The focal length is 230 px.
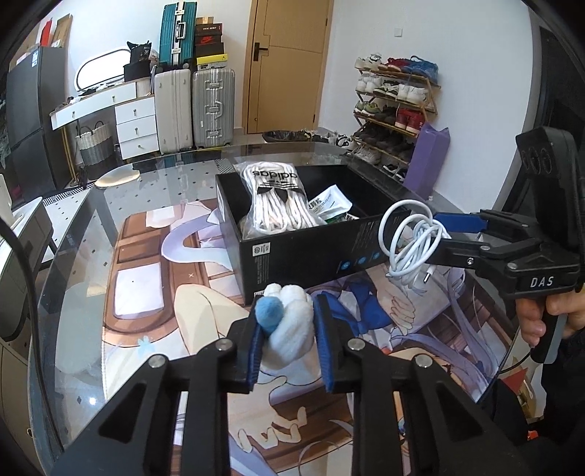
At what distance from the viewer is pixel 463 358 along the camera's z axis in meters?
0.153

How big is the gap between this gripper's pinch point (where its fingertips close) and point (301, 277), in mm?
67

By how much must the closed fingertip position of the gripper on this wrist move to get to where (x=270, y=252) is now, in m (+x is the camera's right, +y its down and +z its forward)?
(-0.015, -0.028, 0.029)

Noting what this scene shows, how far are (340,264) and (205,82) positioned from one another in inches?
70.78

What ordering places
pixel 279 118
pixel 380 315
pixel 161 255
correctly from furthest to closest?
1. pixel 279 118
2. pixel 161 255
3. pixel 380 315

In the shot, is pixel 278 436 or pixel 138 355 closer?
pixel 278 436

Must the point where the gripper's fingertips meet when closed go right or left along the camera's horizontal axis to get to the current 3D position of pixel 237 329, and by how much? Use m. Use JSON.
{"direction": "left", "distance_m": 0.023}

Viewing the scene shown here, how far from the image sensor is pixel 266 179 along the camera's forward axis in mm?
204

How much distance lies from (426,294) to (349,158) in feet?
1.496

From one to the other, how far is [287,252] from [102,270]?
0.222 metres

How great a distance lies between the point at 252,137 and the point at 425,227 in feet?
7.577

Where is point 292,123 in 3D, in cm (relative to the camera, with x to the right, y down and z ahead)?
(1.3, -140.2, 236.5)

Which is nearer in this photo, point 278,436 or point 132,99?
point 278,436

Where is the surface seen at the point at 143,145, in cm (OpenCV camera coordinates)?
(-119.5, -79.0, 140.4)

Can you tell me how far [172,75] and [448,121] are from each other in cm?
202.5

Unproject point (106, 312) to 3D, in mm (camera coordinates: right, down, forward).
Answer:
(-179, 67, 154)

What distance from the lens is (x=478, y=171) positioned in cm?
105.0

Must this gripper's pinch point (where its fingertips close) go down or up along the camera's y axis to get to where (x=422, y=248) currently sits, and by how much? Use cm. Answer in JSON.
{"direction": "up", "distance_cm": 3.2}

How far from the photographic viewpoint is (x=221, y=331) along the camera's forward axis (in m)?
0.168

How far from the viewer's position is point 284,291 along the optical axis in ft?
0.367

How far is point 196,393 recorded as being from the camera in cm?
5.2

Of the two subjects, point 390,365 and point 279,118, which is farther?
point 279,118

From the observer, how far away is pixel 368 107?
1.491 metres

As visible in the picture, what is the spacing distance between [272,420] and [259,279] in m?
0.108

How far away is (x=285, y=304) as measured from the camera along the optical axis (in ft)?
0.350

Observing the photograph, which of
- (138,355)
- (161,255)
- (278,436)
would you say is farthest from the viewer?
(161,255)

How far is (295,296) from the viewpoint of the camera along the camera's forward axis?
109 mm
